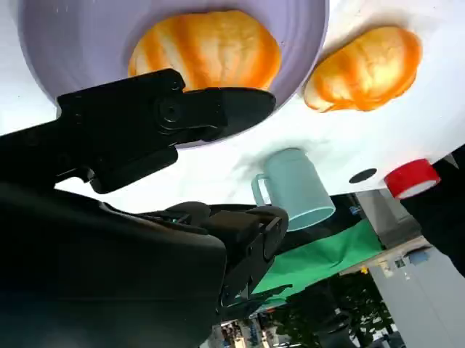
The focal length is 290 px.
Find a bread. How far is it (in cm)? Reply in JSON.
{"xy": [225, 48], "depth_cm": 17.3}
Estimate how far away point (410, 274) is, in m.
2.204
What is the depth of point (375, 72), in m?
0.235
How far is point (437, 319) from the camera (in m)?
2.045
